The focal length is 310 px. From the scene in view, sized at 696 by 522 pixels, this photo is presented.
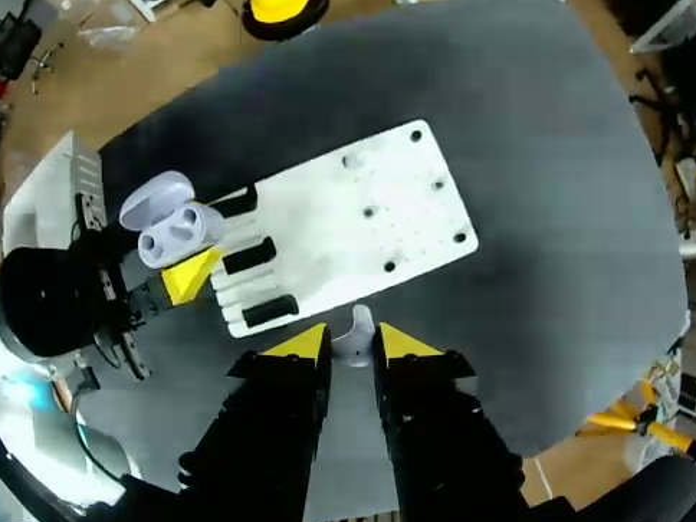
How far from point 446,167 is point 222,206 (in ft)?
0.818

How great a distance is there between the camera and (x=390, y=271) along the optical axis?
1.013 ft

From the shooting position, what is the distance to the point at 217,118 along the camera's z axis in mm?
340

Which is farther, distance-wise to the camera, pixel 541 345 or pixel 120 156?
pixel 120 156

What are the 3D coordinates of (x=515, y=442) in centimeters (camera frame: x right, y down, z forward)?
(22.0, 25.9, 31.7)

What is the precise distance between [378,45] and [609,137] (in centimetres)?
35.8

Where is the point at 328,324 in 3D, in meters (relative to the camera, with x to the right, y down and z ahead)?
(-0.022, 0.070, 0.331)

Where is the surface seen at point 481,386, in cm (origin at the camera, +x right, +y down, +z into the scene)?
(15.5, 15.5, 31.9)

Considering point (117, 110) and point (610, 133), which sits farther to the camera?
point (117, 110)

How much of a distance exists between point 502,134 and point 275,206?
0.921 feet

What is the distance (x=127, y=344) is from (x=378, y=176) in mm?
283

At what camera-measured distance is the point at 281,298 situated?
0.313 meters

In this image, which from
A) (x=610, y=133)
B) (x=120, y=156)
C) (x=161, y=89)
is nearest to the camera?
(x=610, y=133)

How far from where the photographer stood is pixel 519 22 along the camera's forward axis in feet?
0.970

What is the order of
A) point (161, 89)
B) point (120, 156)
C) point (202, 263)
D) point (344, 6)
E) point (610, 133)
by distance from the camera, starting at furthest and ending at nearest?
point (161, 89), point (344, 6), point (120, 156), point (610, 133), point (202, 263)

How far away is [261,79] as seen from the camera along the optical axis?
1.093 ft

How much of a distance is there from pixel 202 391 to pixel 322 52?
47.5 centimetres

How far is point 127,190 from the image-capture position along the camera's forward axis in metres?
0.356

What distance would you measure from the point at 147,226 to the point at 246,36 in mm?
1456

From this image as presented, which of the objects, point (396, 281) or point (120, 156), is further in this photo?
point (120, 156)

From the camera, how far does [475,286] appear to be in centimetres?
31.6

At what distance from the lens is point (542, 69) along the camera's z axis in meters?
0.297

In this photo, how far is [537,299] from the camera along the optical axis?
1.014ft
